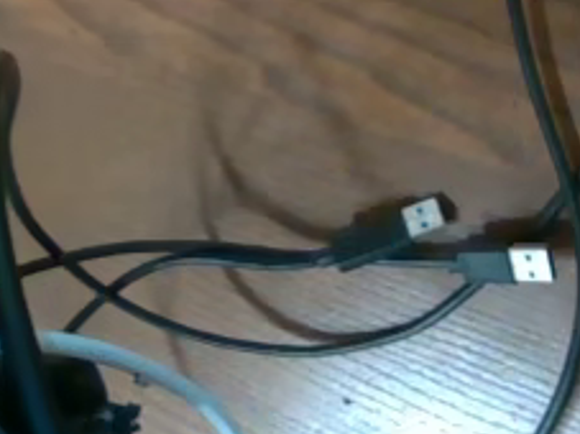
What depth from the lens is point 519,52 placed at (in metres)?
0.275

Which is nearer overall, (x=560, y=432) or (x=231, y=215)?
(x=560, y=432)

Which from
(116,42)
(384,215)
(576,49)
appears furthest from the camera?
(116,42)

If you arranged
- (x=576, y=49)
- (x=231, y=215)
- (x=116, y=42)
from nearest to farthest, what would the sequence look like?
(x=576, y=49)
(x=231, y=215)
(x=116, y=42)

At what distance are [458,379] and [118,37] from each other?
0.647 feet

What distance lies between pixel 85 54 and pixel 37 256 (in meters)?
0.096

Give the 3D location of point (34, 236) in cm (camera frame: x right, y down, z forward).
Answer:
(-11.9, 0.9, 38.4)

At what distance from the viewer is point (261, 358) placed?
12.86 inches

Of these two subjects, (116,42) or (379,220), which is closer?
(379,220)

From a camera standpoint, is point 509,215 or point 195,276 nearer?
point 509,215

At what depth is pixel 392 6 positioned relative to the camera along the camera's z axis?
29.6cm

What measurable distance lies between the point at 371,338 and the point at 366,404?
0.083ft

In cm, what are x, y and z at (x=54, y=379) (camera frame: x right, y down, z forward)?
(-3.2, 2.2, 10.9)

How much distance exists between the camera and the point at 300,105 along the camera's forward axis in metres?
0.315

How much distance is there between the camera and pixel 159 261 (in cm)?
34.8

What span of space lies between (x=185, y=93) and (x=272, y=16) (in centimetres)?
4.8

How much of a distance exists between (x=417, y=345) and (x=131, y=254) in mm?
133

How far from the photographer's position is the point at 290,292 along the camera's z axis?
320 millimetres

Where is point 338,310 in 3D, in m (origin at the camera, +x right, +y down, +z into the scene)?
(0.018, 0.035, 0.310)

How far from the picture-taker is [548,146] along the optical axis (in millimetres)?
271

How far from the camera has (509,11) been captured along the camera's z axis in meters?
0.276

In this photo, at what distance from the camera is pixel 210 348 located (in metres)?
0.338

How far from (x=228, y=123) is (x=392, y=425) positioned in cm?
13.2
